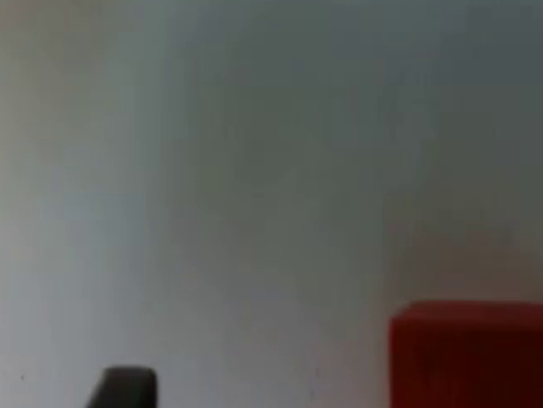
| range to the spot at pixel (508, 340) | 18.4 cm |
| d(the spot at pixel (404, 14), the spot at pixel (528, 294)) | 6.9 cm |
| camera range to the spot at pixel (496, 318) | 19.6 cm |
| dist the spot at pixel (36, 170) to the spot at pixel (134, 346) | 5.2 cm |
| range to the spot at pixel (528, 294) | 23.2 cm |
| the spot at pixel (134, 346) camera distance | 25.1 cm |
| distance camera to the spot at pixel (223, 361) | 24.6 cm |
